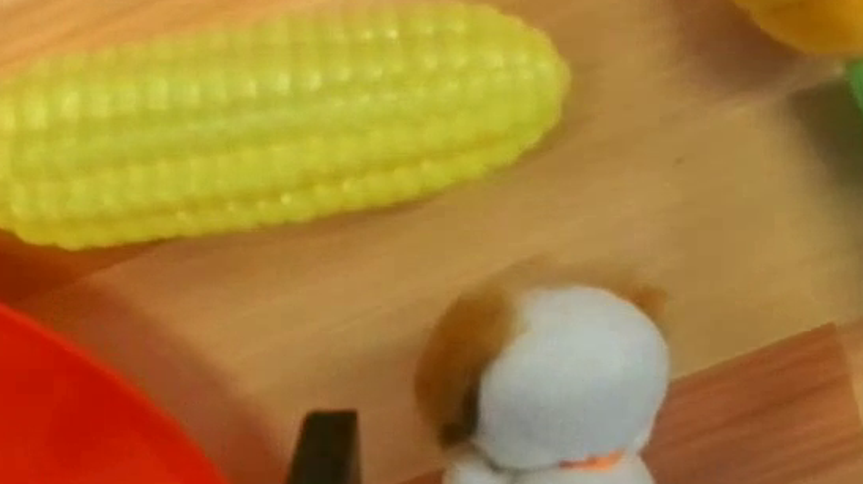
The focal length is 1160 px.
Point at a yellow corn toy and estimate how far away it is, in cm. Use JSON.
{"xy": [317, 115], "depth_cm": 17.0}
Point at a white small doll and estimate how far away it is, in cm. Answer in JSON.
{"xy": [541, 379], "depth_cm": 18.4}
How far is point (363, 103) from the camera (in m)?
0.171
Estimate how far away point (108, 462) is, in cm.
21.4
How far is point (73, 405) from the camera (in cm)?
20.9
